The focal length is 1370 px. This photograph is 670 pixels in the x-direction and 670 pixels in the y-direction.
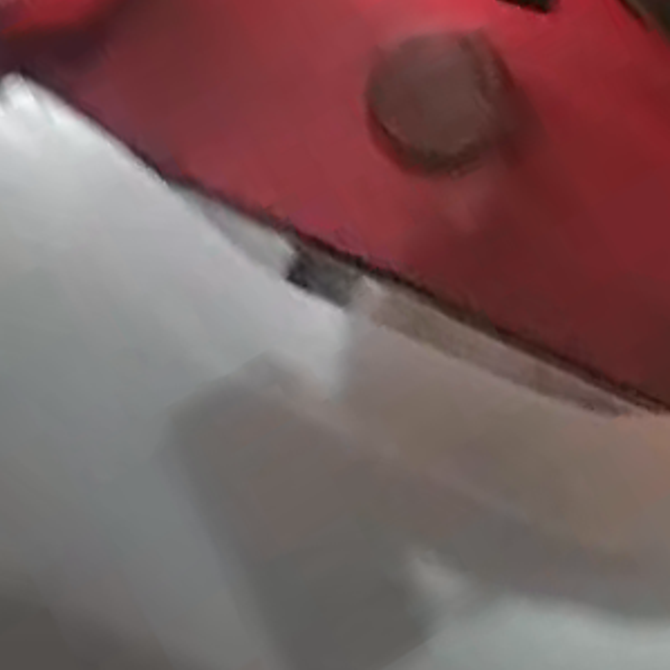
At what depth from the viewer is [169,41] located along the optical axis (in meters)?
0.575

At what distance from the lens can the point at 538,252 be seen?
1.921 ft

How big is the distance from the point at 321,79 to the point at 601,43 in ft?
0.399

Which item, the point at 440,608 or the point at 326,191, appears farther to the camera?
the point at 326,191

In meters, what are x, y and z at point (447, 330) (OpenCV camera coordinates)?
(0.045, -0.002, 0.544)

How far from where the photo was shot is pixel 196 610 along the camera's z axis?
1.817 ft

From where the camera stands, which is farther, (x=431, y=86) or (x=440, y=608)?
(x=431, y=86)

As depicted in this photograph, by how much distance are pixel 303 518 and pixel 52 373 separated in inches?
4.76

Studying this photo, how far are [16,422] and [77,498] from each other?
4.0cm

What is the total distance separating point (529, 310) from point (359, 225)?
0.270ft

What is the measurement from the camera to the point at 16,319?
0.584 metres

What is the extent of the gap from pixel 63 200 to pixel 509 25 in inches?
7.98

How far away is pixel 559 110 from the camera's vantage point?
579mm

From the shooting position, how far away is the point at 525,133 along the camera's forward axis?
0.583 metres

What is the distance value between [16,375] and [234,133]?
0.134 m

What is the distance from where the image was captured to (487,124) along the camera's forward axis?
552 millimetres

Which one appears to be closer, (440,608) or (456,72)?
(440,608)

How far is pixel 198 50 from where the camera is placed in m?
0.577

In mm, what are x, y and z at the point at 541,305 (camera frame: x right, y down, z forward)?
(89, -12, 585)

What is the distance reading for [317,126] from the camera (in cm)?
58.8

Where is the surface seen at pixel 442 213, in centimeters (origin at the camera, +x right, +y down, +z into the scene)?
(4.7, -5.3, 59.1)
